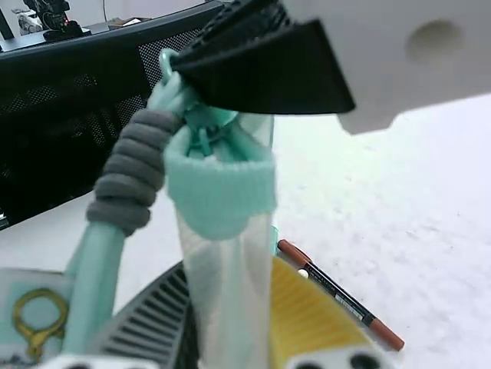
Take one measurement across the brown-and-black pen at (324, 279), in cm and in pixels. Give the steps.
True size ~ 14.1 cm
Edges: (279, 240), (401, 348)
Size in the image = sqrt((401 - 279)**2 + (348 - 240)**2) = 163 px
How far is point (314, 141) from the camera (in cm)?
51.5
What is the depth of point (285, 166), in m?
0.48
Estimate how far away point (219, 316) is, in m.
0.10
